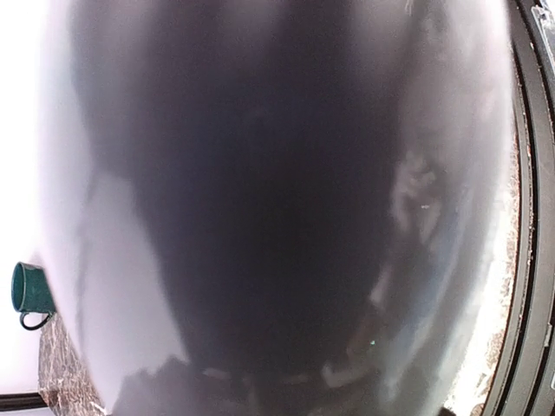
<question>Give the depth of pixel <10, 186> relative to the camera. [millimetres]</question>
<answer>423</answer>
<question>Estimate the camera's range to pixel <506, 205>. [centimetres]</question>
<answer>19.5</answer>
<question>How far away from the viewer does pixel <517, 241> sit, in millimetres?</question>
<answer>184</answer>
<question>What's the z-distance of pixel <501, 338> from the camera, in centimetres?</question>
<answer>17.0</answer>
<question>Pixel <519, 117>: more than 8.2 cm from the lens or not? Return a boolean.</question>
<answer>true</answer>
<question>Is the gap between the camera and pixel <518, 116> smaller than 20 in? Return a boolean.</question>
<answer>true</answer>
